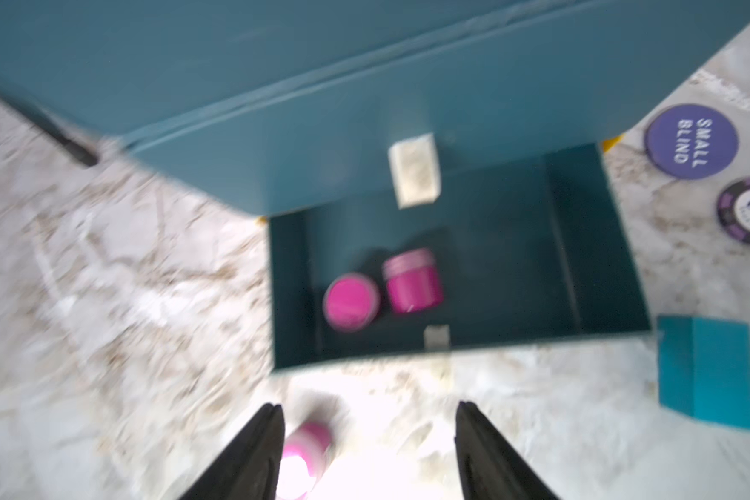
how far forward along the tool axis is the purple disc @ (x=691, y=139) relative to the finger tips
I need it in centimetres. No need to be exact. approx. 14cm
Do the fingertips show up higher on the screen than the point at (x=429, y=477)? yes
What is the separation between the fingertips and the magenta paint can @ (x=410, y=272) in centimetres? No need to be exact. approx. 10cm
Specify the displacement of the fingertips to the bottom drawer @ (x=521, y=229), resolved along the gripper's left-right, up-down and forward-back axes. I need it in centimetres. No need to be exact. 10cm to the right / 1cm up / 12cm forward
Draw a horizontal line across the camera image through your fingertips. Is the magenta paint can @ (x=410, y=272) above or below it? above
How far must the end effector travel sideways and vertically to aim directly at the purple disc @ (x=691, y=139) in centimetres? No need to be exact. 21cm to the right / 7cm up
